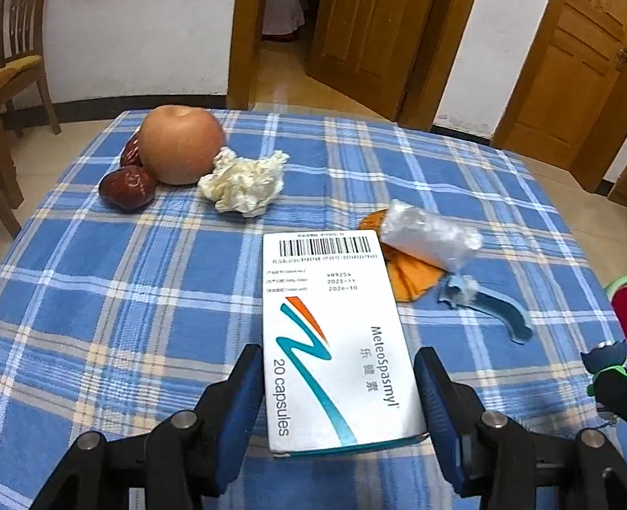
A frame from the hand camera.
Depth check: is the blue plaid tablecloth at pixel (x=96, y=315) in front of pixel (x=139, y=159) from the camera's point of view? yes
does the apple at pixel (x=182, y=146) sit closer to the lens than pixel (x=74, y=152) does yes
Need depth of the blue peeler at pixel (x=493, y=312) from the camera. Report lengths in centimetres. approximately 22.0 centimetres
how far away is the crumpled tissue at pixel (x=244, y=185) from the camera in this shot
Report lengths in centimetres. approximately 22.9 centimetres
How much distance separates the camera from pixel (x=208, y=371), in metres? approximately 0.174 metres
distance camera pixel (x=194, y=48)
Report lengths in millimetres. approximately 1264 millimetres
